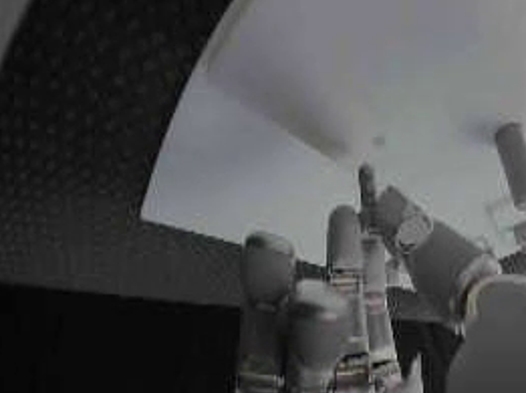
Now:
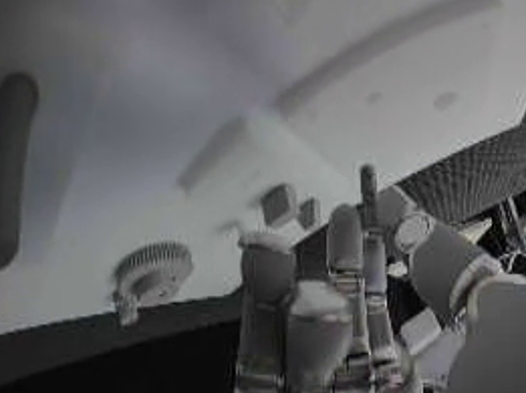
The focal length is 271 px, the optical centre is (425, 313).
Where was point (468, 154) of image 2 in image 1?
out of view
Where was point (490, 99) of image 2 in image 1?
out of view
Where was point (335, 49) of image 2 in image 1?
out of view
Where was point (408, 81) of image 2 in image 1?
out of view
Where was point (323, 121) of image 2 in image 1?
out of view
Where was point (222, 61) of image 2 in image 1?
out of view
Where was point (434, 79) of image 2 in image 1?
out of view
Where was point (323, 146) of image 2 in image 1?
out of view
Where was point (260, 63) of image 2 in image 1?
out of view
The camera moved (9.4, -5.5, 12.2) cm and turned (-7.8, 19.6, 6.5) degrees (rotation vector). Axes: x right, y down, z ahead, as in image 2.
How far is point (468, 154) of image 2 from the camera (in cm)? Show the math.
Match in image 1: out of view, so can't triangulate
Depth by eye: about 27.0 cm
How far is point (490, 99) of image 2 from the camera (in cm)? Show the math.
Match in image 1: out of view, so can't triangulate
Depth by eye: about 17.7 cm
